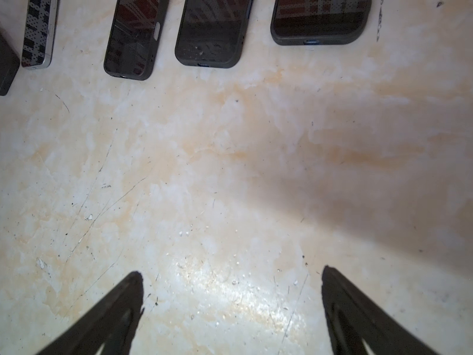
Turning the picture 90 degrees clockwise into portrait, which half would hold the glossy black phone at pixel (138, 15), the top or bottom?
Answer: top
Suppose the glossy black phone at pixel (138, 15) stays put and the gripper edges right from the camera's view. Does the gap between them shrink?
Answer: no
